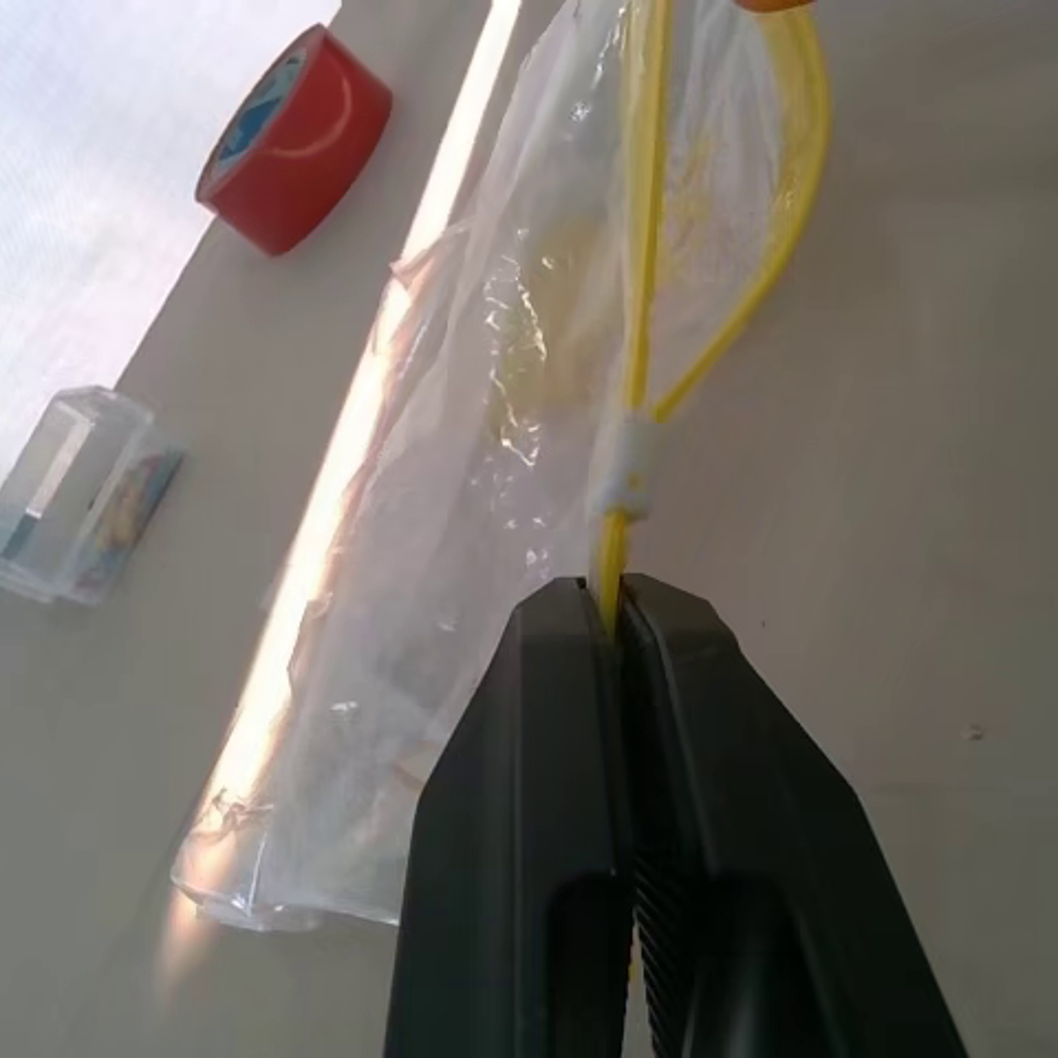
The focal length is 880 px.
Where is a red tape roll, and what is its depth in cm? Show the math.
Location: (305, 133)
Edge pixels: (233, 229), (358, 63)
Span in the image = √((358 - 233)² + (229 - 63)²) = 208 px
Real span ≈ 10.6 cm
Depth = focal length · real span / span in the image = 880 · 10.6 / 208 = 44.8 cm
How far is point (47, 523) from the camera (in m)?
0.476
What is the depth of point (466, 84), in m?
0.389
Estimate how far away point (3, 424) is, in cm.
77.9
